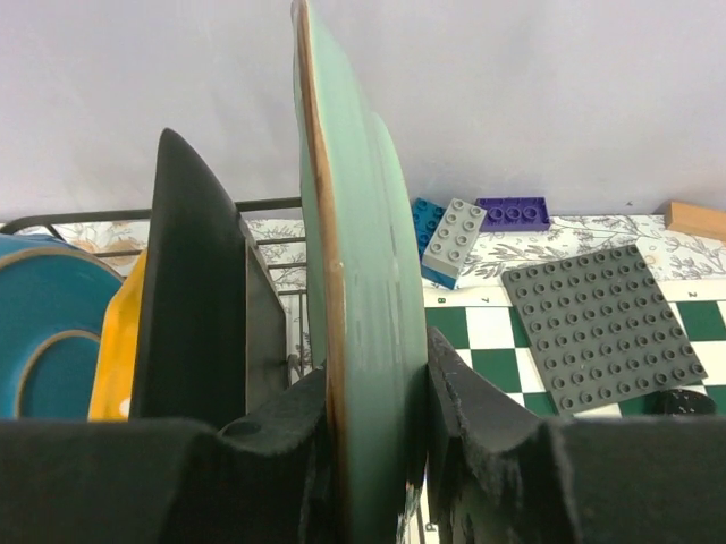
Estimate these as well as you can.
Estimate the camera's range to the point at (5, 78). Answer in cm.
The point at (5, 78) sits about 33.0 centimeters away.

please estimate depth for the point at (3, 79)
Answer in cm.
33.1 centimeters, roughly.

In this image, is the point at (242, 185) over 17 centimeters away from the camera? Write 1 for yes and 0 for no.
1

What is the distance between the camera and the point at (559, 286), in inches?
16.1 inches, roughly.

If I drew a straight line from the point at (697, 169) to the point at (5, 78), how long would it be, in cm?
Approximately 53.0 centimeters.

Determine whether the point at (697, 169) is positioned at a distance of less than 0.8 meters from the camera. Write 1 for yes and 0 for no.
1

